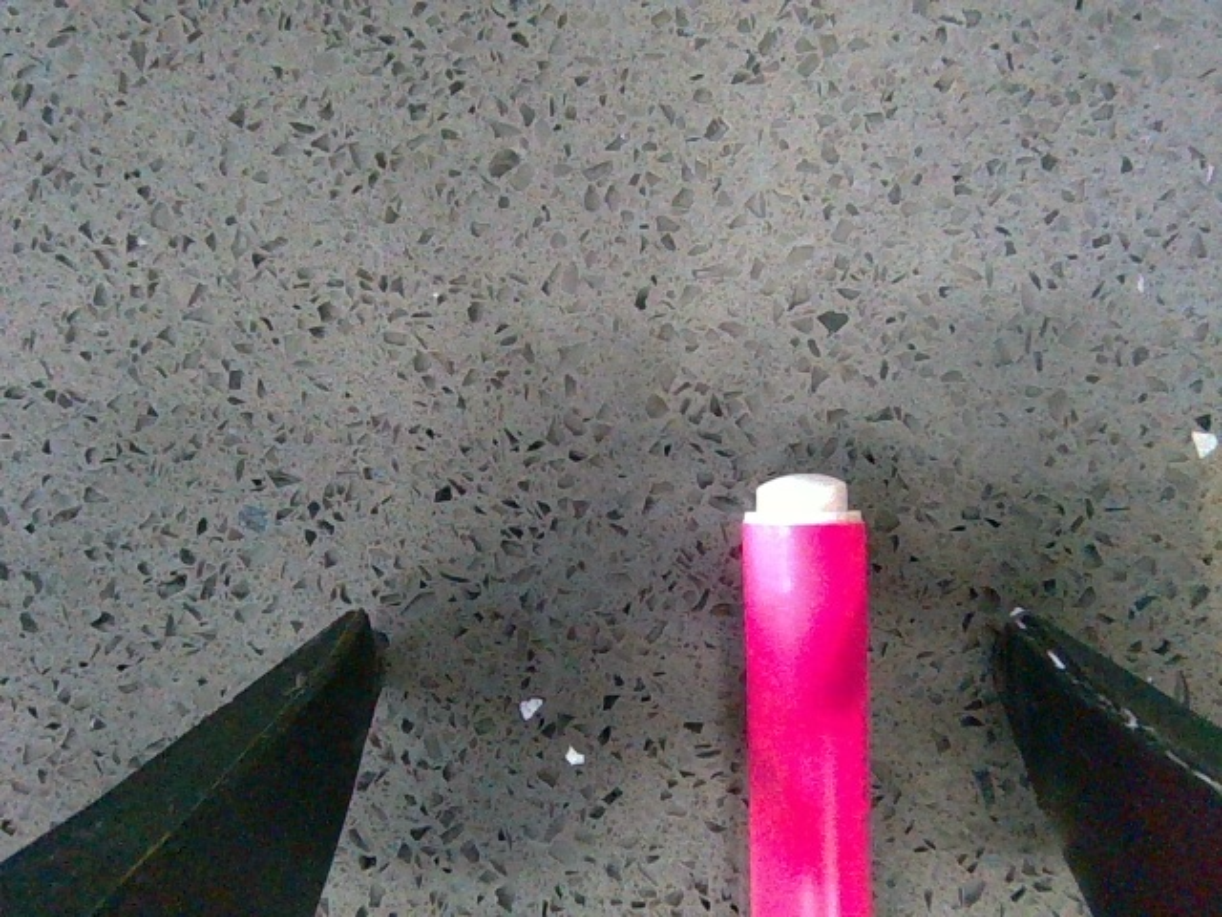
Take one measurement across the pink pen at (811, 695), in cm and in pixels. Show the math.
Actual size ≈ 1.5 cm
Edge pixels: (747, 697), (868, 695)
Size in pixels = √((868 − 747)² + (697 − 695)²) = 121 px
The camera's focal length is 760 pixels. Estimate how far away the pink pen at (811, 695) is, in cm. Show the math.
Depth = focal length × actual size / size in pixels = 760 × 1.5 / 121 = 9.4 cm
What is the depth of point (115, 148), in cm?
11.1
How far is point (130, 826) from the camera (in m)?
0.062
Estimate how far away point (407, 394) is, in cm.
10.7
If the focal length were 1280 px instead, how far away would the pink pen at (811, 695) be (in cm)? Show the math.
Depth = focal length × actual size / size in pixels = 1280 × 1.5 / 121 = 15.9 cm
